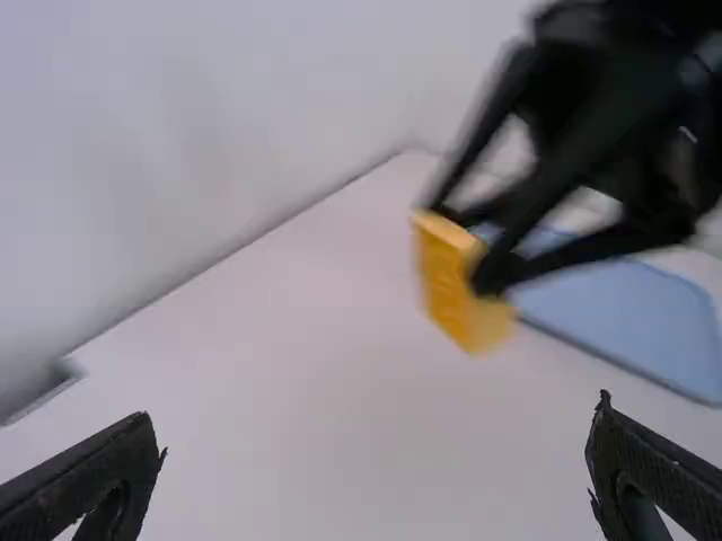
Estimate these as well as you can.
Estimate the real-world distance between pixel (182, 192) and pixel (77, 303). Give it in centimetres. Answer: Approx. 14.5 centimetres.
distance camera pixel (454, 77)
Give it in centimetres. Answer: Approx. 86.6 centimetres.
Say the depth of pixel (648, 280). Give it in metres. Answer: Approx. 0.676 metres.
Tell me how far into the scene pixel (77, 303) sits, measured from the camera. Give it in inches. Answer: Approx. 15.6 inches.
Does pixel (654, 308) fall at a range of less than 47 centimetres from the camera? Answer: No.
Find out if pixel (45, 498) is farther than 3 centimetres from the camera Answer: Yes.
